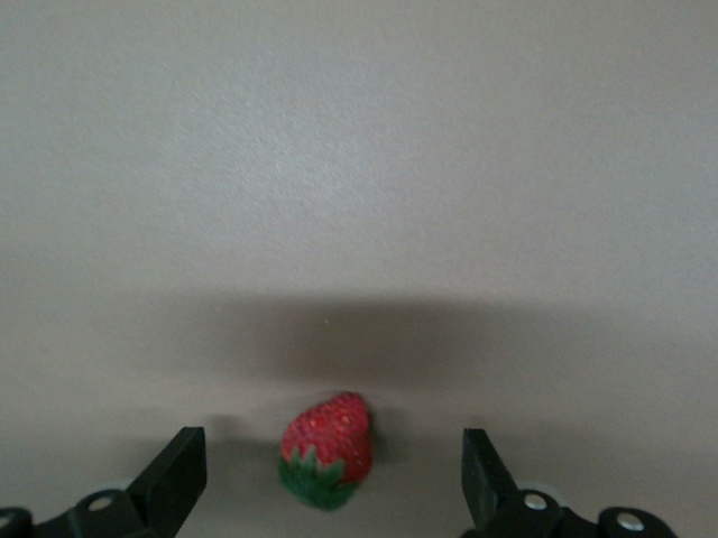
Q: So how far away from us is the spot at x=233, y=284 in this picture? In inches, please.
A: I'd say 6.3 inches.
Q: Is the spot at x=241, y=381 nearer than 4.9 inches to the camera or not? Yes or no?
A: no
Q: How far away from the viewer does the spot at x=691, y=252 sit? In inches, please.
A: Maybe 6.4 inches.
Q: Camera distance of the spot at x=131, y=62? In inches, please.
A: 6.0 inches, roughly.
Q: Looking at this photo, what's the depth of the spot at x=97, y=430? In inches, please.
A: I'd say 6.4 inches.
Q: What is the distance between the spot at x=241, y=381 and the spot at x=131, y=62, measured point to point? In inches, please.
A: Somewhere around 4.8 inches.
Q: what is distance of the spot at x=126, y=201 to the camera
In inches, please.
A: 6.2 inches.
